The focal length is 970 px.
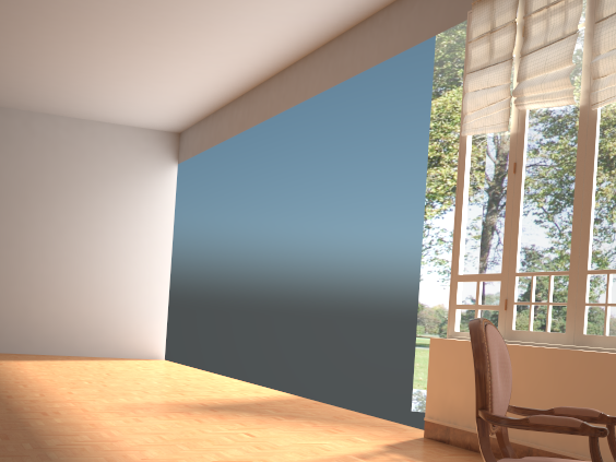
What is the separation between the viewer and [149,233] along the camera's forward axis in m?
17.3

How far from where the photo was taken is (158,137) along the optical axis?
57.2 ft

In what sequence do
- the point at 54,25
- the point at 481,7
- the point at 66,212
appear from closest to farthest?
the point at 481,7, the point at 54,25, the point at 66,212

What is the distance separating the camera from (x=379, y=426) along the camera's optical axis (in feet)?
26.9

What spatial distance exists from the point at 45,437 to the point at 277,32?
231 inches

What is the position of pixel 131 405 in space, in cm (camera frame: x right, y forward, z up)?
(-159, 883, -158)

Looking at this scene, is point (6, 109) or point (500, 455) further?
point (6, 109)

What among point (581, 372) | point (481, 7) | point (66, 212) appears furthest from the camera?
point (66, 212)

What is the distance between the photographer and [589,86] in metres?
6.28

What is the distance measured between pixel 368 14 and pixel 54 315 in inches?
352

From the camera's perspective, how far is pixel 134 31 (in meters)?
11.4

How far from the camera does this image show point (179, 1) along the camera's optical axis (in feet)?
33.5

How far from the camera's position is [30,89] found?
1499 cm

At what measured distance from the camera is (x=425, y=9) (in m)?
8.90

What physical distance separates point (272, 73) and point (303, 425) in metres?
6.03

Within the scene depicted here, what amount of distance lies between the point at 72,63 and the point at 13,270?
4.64m

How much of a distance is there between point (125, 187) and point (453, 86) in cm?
623

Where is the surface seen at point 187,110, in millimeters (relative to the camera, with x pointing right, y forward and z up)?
(-1856, 15578, 1852)

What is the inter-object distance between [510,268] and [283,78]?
20.4 feet

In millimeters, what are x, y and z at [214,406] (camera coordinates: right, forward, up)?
(-879, 9153, -1659)

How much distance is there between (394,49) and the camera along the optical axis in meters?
9.43

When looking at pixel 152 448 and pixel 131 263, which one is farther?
pixel 131 263

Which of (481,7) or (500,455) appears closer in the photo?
(500,455)
